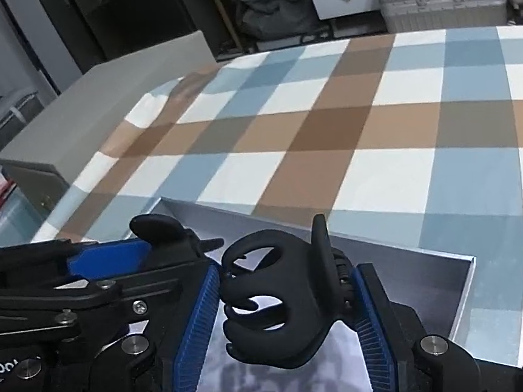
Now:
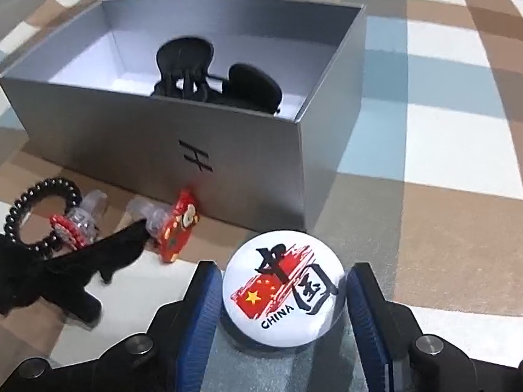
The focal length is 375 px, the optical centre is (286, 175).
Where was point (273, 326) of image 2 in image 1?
out of view
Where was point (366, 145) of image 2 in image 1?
hidden
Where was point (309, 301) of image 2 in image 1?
out of view
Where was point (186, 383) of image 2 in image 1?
on the gripper
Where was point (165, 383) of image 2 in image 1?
on the gripper
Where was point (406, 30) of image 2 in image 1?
[519, 167]
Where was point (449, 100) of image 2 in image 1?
out of view
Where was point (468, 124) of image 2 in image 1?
out of view
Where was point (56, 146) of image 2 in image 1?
hidden
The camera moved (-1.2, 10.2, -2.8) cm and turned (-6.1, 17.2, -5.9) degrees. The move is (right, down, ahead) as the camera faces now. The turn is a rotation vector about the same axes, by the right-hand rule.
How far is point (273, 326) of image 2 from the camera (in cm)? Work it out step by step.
In image 1: out of view, so can't triangulate
Depth by eye ≈ 11.5 cm
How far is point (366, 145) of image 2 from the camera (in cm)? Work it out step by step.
In image 1: hidden, so can't triangulate
Depth by eye ≈ 19.1 cm
